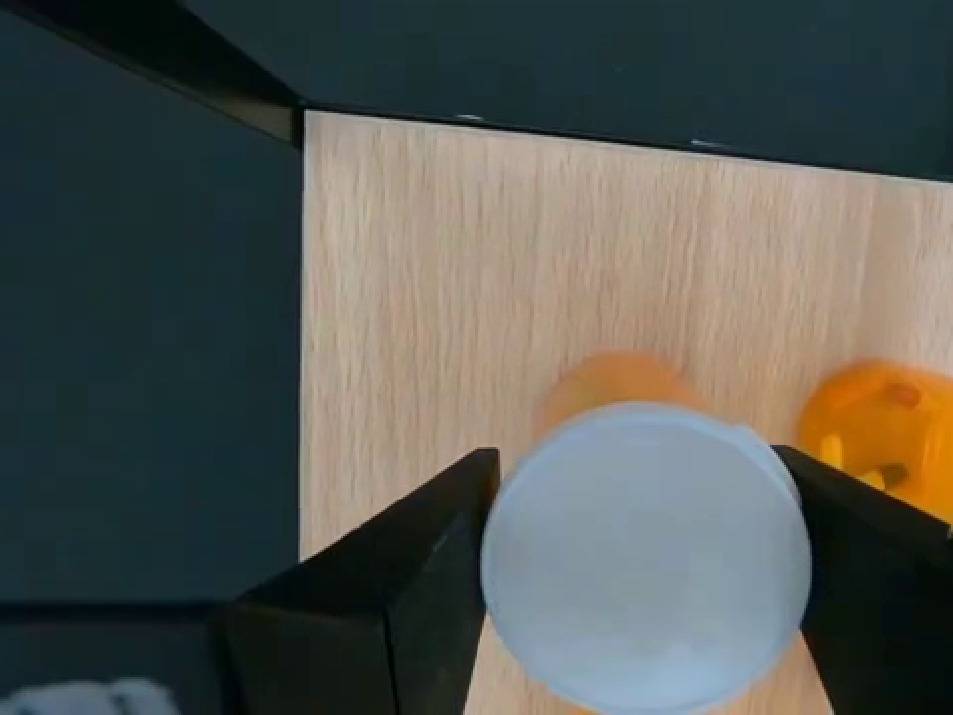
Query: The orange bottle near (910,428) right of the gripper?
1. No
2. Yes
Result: 2
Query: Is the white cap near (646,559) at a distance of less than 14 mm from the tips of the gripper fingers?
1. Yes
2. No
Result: 2
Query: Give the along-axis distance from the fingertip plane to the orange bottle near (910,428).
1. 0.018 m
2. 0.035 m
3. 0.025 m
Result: 2
